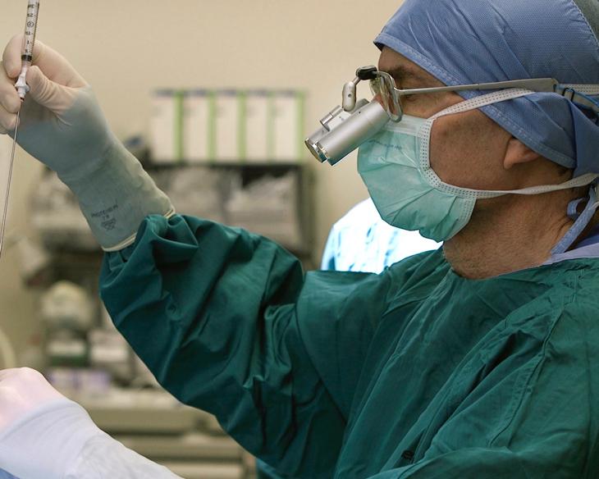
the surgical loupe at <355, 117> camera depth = 1131 mm
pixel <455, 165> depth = 1105 mm
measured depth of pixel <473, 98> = 1091 mm
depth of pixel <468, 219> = 1106 mm
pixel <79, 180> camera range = 1219 mm
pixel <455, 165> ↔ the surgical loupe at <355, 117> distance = 93 mm
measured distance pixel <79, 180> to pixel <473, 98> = 361 mm
